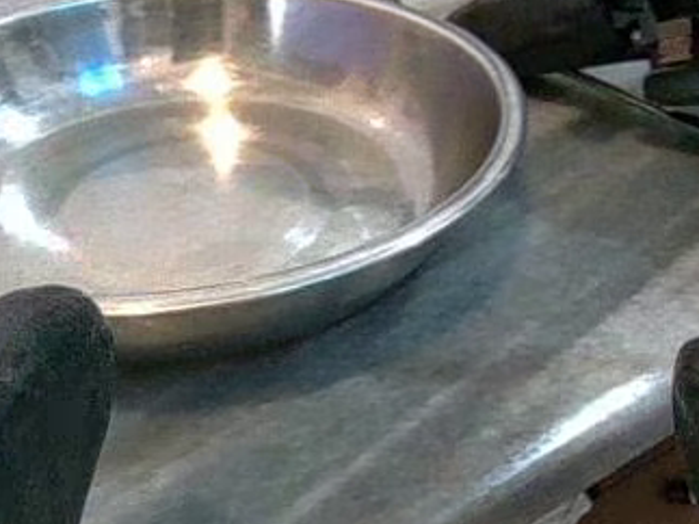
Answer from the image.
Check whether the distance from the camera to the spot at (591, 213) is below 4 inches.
No
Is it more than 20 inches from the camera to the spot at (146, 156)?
No
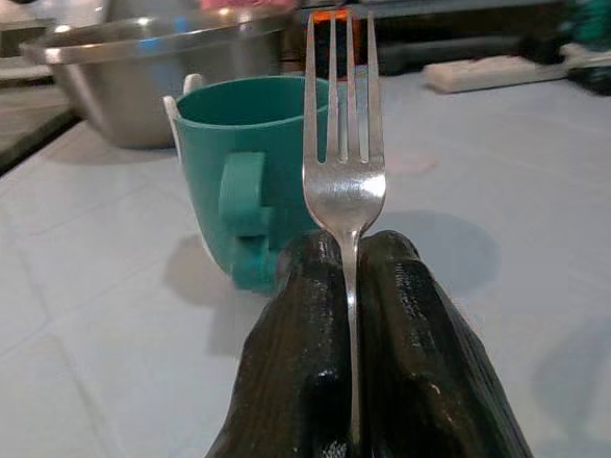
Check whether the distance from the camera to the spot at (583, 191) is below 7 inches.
No
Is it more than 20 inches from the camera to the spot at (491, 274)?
No
